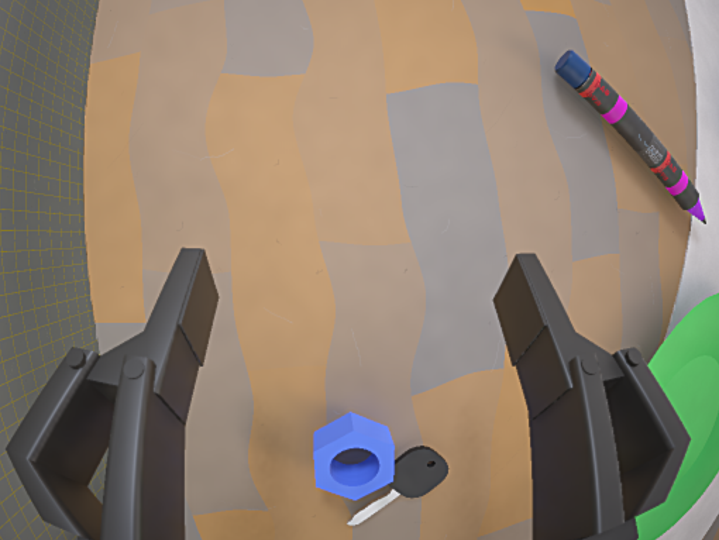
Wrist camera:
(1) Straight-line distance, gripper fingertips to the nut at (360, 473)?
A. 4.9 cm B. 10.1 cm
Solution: B. 10.1 cm
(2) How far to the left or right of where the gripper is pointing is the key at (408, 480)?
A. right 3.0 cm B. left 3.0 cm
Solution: A. right 3.0 cm
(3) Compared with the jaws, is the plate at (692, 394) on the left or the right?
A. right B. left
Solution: A. right
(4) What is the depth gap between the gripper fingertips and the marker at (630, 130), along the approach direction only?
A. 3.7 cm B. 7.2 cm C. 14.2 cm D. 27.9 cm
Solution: B. 7.2 cm
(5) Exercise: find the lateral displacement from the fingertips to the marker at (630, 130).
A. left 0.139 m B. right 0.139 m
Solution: B. right 0.139 m
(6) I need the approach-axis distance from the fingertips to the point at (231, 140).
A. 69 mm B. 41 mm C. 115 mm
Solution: A. 69 mm
